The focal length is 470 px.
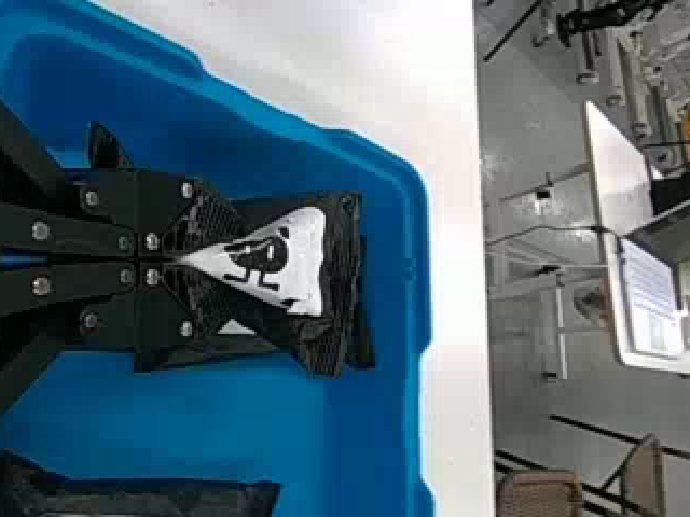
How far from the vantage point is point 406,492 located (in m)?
0.262

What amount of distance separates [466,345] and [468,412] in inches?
2.43

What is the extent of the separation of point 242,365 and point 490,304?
1708mm

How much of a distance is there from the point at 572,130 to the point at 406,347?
300.7 cm

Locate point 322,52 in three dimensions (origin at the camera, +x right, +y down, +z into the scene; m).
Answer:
(-0.018, -0.168, 0.383)

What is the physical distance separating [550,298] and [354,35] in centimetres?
206.0

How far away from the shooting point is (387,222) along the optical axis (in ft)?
1.037

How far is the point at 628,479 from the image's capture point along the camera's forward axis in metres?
1.395

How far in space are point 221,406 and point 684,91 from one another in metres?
5.564

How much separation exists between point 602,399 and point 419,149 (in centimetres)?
251.7

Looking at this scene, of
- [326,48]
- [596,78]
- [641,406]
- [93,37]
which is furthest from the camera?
[596,78]

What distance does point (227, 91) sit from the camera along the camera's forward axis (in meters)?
0.235

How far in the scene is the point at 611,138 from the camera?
3.517ft

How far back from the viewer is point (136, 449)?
0.790 ft

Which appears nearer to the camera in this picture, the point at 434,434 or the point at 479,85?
the point at 434,434

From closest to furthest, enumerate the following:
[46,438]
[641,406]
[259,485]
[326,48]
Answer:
[46,438] < [259,485] < [326,48] < [641,406]

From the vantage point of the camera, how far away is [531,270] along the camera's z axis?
2032 millimetres

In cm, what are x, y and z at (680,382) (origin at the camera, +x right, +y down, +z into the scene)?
(262.4, 97.4, 340.3)

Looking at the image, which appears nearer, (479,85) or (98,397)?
(98,397)

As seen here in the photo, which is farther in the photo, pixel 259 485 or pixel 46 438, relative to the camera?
pixel 259 485

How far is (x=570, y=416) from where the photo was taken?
212.2 cm

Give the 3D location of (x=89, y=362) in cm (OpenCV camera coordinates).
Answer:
(-12.1, 5.0, 23.4)

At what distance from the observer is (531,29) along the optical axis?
2659mm
